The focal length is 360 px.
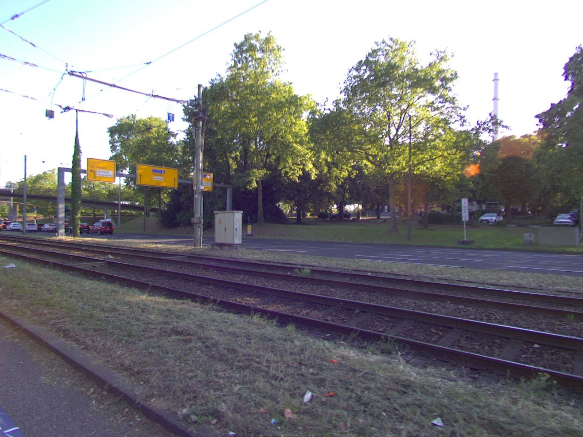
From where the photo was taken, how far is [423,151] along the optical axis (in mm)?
29064

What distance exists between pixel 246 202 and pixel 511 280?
3758 cm

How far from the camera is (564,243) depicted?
23.2 meters

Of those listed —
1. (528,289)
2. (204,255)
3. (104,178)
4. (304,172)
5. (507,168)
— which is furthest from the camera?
(507,168)

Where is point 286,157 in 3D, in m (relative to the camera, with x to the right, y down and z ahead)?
(-0.54, -6.13, 37.86)

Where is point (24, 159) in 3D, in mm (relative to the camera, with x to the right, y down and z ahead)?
(-27997, -6025, 36480)

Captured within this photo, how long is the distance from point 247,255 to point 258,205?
3174 centimetres

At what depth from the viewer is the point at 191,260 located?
47.7ft

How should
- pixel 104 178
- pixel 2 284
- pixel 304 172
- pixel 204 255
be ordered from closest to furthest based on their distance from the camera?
1. pixel 2 284
2. pixel 204 255
3. pixel 104 178
4. pixel 304 172

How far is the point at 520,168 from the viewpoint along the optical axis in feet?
190

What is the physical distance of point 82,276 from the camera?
9642 mm

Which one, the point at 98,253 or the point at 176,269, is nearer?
the point at 176,269

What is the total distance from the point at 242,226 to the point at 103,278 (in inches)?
304

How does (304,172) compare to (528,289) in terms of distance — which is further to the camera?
(304,172)

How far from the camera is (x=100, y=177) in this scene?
31.6 metres

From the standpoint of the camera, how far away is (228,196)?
43181 millimetres

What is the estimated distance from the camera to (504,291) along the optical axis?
318 inches

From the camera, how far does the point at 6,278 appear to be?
301 inches

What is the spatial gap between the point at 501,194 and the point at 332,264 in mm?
56686

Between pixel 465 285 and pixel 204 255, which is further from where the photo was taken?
pixel 204 255

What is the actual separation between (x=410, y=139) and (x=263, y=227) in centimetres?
1996

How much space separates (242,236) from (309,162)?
88.9ft

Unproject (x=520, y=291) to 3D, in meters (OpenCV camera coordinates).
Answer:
(5.01, 1.56, 8.32)
